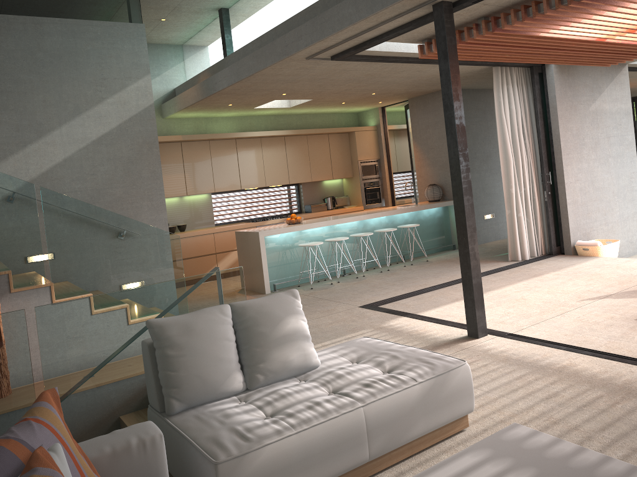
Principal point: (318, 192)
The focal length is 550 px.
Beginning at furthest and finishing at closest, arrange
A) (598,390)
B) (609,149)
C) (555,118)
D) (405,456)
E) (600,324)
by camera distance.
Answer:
1. (609,149)
2. (555,118)
3. (600,324)
4. (598,390)
5. (405,456)

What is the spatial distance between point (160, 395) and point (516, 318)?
3650 mm

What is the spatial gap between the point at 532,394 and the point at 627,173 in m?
7.15

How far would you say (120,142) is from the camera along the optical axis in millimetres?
6838

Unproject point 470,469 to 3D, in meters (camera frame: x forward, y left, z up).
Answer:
(2.29, -0.63, -1.16)

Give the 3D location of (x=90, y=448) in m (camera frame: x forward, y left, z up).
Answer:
(2.15, 0.89, -1.00)

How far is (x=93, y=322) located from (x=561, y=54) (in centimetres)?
631

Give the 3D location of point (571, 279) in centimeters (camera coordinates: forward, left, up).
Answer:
(675, -311, -107)

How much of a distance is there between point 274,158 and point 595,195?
5.64 meters

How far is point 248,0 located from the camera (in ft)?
25.7

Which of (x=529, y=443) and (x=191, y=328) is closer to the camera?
(x=529, y=443)

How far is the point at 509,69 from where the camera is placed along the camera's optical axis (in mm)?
8305

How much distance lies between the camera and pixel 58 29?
6.50 metres

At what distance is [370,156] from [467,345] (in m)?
7.30

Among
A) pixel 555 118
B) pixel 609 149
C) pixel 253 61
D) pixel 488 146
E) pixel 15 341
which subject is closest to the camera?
pixel 15 341

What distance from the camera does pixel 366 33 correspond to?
553cm

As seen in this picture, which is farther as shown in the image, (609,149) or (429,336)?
(609,149)

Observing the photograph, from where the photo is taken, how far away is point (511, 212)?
8.25m

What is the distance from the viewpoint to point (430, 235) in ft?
32.5

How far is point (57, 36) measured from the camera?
649cm

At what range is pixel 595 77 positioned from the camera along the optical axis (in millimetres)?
8898

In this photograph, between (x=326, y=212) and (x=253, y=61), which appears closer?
(x=253, y=61)

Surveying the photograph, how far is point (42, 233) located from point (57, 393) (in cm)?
477
